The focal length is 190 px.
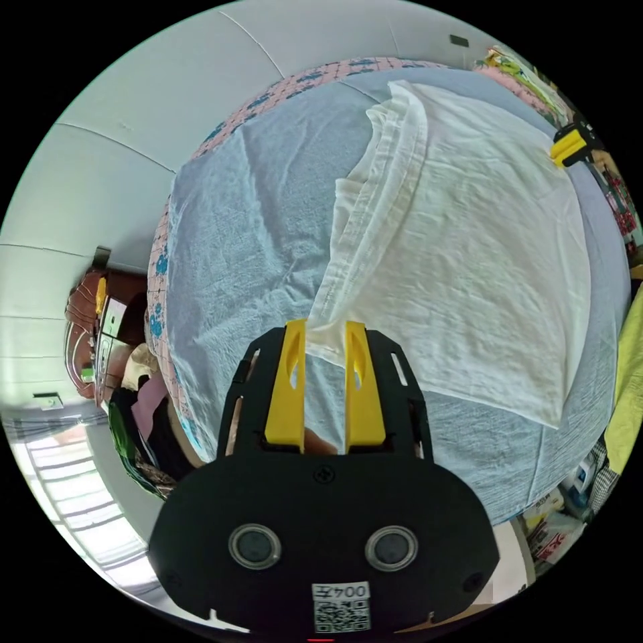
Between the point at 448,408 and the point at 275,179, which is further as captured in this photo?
the point at 275,179

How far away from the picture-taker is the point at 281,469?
4.7 cm

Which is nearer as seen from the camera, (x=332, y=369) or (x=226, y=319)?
(x=332, y=369)

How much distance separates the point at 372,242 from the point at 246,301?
245 mm

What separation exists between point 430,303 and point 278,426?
24.4 centimetres

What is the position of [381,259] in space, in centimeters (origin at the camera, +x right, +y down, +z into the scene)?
(7.9, -9.8, 25.4)

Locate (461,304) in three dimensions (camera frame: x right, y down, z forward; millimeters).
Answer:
(186, -33, 220)

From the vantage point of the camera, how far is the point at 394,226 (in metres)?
0.248

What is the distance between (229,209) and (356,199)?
1.036ft

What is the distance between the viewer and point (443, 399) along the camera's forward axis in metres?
0.236

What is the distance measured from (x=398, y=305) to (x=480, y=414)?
0.220 m

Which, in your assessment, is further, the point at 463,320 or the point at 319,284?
the point at 319,284

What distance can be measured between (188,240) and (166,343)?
31.0cm

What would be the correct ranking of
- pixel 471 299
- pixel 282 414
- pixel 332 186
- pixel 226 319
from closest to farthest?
1. pixel 282 414
2. pixel 471 299
3. pixel 332 186
4. pixel 226 319

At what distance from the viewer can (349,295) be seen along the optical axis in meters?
0.267

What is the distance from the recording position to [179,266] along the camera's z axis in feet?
1.342

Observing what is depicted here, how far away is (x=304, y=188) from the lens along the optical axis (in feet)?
1.021

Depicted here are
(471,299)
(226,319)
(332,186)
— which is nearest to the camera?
(471,299)

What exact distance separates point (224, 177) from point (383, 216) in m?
0.476

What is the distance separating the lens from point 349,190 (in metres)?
0.265

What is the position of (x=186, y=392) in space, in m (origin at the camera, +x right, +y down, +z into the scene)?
(-0.342, 0.158, 0.375)

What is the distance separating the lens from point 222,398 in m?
0.366

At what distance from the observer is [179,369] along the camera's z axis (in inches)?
14.91
